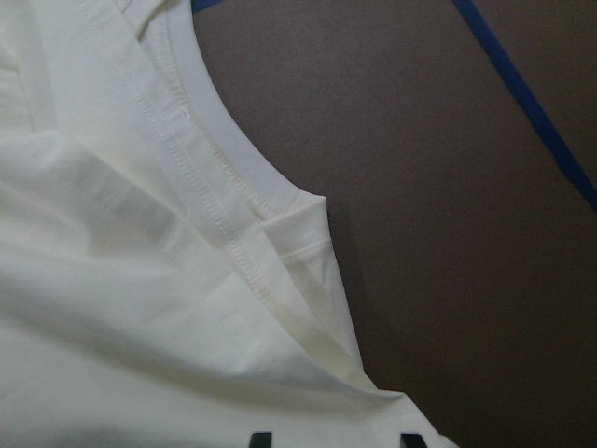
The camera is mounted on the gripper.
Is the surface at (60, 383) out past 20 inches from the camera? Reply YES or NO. NO
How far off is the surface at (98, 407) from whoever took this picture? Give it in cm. Depth: 20.7 centimetres.
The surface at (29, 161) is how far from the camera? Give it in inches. It's about 9.8 inches away.
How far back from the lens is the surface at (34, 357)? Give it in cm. Its depth is about 21.8 centimetres.
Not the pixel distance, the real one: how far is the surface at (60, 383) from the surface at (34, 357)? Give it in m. It's about 0.020 metres.
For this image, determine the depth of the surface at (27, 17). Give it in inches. About 11.1 inches from the camera.
